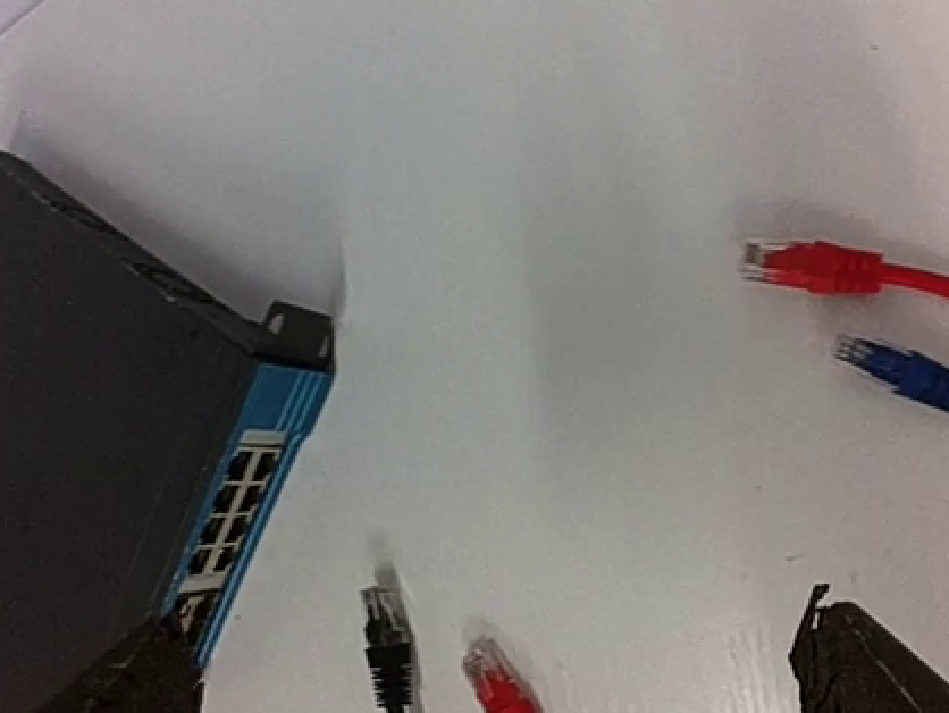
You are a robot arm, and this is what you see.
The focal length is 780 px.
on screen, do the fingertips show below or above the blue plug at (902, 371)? Below
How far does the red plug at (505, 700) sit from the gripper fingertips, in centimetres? 15.8 centimetres
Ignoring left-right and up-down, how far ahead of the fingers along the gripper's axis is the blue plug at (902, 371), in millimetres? 104 millimetres
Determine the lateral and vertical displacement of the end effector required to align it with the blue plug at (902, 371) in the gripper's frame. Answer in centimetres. Right 11.6 centimetres, down 2.6 centimetres
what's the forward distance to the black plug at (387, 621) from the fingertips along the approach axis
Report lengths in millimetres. 110 millimetres
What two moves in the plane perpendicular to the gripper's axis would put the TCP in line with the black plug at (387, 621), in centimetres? Left 3.7 centimetres, down 13.2 centimetres
